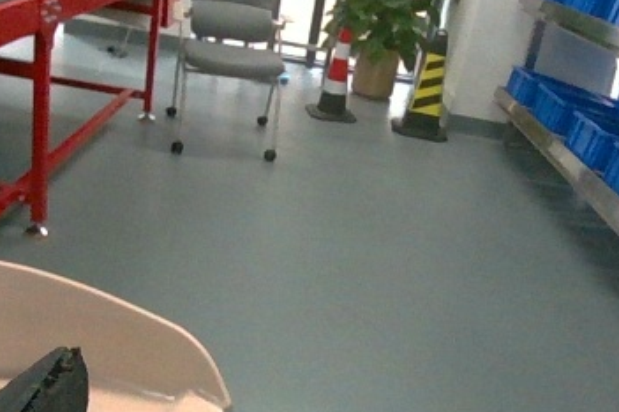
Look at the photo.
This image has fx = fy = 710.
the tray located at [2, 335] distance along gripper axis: 17.6 cm
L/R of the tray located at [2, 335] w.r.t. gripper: left
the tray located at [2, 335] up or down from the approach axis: down
